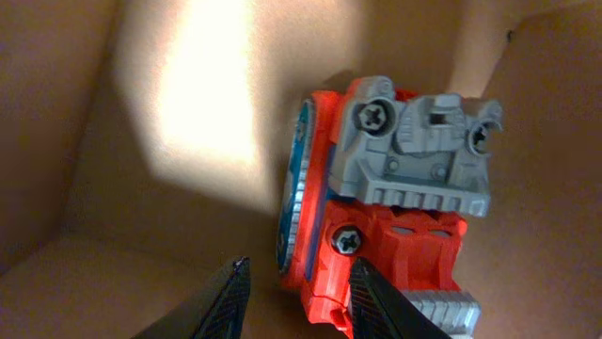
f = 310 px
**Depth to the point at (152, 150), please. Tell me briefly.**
The estimated depth of the point at (152, 150) from the camera is 14.1 cm.

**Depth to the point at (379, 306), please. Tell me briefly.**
The estimated depth of the point at (379, 306) from the camera is 6.7 cm.

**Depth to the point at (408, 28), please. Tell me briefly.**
The estimated depth of the point at (408, 28) from the camera is 15.0 cm.

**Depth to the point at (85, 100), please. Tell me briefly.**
The estimated depth of the point at (85, 100) from the camera is 12.6 cm.

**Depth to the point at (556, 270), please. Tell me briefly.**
The estimated depth of the point at (556, 270) from the camera is 10.7 cm.

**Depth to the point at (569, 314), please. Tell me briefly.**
The estimated depth of the point at (569, 314) from the camera is 9.9 cm.

